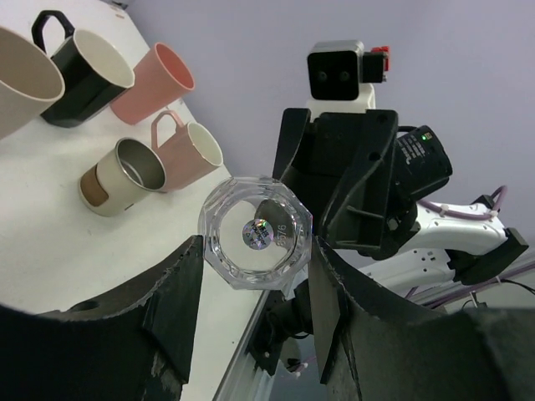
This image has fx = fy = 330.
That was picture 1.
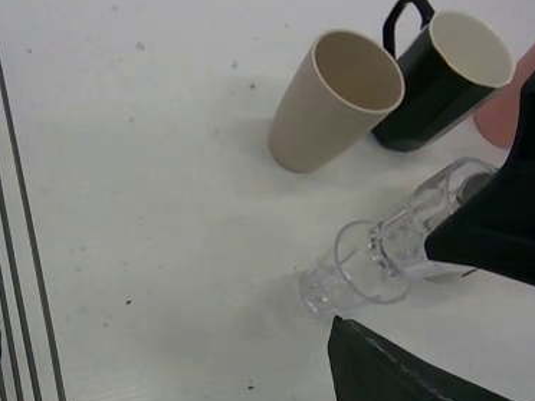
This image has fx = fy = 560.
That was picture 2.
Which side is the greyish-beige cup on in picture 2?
right
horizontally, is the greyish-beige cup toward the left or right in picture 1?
left
